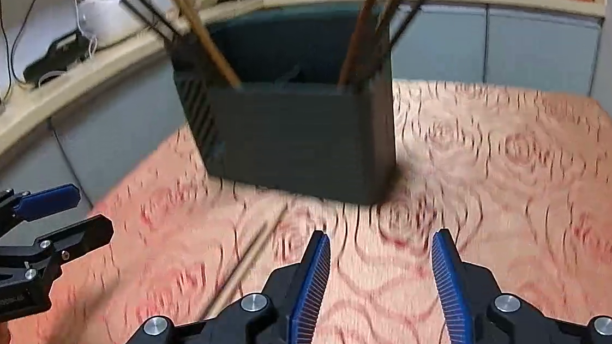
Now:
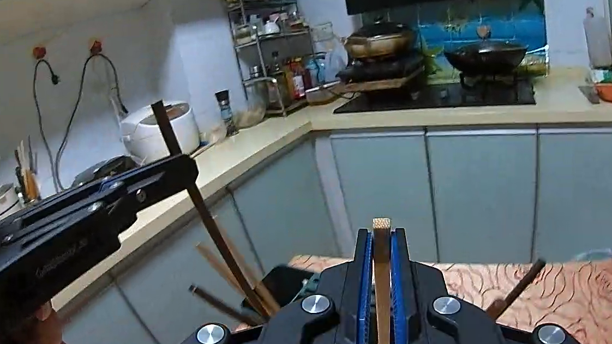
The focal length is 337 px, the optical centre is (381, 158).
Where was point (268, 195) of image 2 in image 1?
hidden
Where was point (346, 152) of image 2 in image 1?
hidden
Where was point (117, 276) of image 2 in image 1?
[57, 128]
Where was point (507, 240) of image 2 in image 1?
hidden
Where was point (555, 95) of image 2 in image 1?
out of view
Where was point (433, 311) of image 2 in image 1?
on the gripper
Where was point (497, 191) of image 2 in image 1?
[445, 69]
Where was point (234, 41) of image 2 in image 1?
out of view
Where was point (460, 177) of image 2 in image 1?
[408, 54]
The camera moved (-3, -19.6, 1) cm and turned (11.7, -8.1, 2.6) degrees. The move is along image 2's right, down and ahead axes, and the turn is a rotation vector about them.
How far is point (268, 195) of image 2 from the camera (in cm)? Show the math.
In image 1: hidden, so can't triangulate
Depth ≈ 104.2 cm
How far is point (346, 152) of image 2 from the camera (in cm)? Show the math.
In image 1: hidden, so can't triangulate
Depth ≈ 124.0 cm
